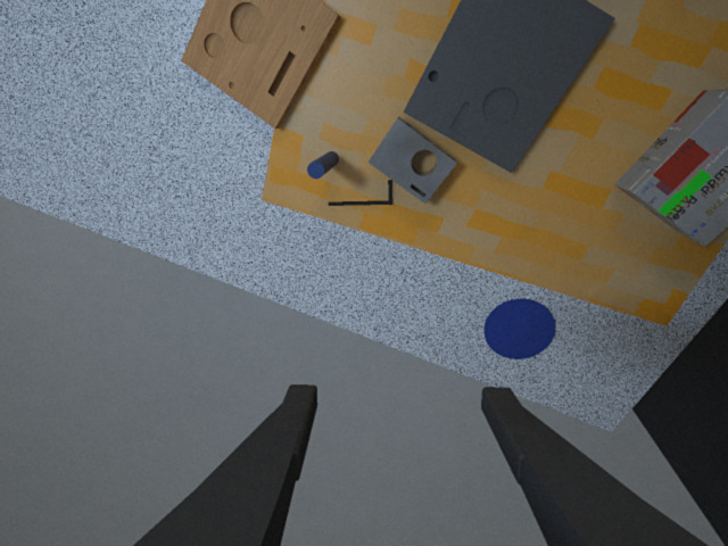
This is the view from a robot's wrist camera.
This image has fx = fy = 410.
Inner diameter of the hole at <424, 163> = 2.8 cm
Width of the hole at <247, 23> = 3.8 cm
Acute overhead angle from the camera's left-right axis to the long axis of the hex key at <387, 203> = 3°
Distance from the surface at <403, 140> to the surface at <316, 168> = 10.2 cm
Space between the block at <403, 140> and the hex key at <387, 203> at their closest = 0.5 cm
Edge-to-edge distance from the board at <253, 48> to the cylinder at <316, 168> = 6.1 cm
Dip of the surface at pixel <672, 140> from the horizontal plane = 90°
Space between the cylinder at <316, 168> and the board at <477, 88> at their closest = 8.9 cm
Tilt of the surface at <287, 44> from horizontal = 1°
